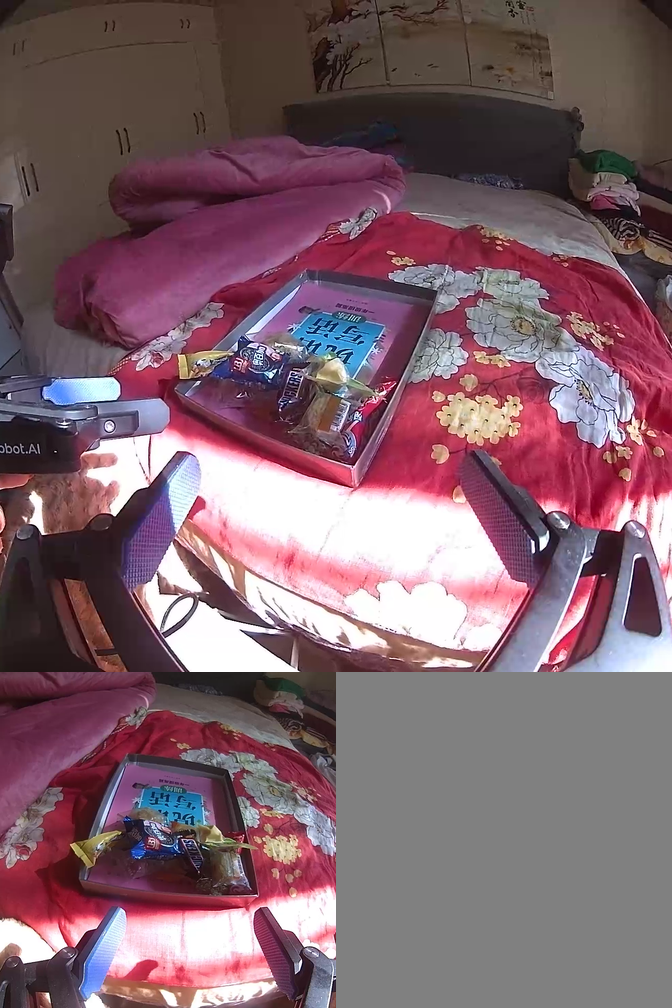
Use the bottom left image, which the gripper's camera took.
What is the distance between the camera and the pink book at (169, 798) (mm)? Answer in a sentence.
The estimated depth of the pink book at (169, 798) from the camera is 384 millimetres.
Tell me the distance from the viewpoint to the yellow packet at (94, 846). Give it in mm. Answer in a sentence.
By my estimate, the yellow packet at (94, 846) is 235 millimetres from the camera.
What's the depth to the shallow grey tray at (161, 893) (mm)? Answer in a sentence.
The estimated depth of the shallow grey tray at (161, 893) from the camera is 234 millimetres.
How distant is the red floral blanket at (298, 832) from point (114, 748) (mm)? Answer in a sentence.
Point (114, 748) and the red floral blanket at (298, 832) are 454 millimetres apart.
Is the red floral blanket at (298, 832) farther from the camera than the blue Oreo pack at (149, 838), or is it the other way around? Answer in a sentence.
When the red floral blanket at (298, 832) and the blue Oreo pack at (149, 838) are compared by camera distance, the farther is the red floral blanket.
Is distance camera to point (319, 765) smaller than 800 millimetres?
No.
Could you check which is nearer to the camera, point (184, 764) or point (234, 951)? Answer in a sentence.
Of point (184, 764) and point (234, 951), the one in front from the camera's view is point (234, 951).
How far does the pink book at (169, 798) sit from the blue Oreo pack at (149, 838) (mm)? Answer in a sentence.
A string stretched from the blue Oreo pack at (149, 838) to the pink book at (169, 798) would measure 169 millimetres.
